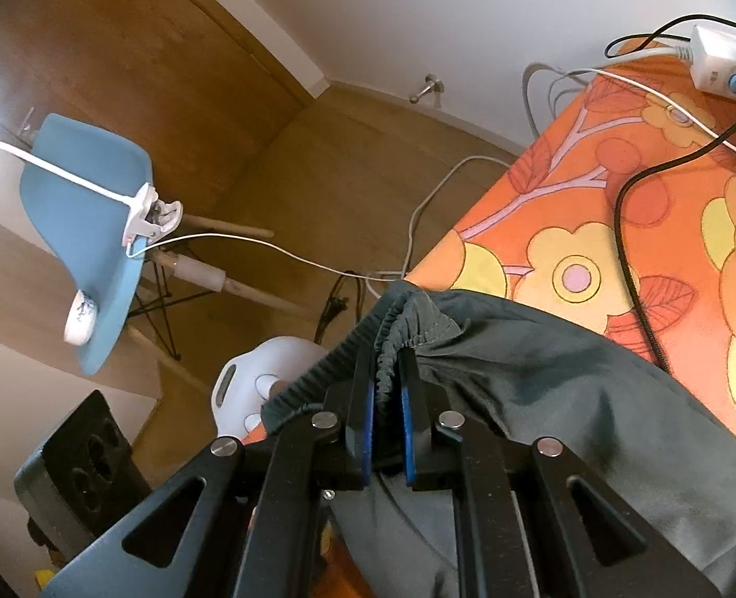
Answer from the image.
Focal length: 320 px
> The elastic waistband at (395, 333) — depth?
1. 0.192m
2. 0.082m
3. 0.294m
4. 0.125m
4
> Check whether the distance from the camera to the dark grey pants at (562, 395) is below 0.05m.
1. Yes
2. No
2
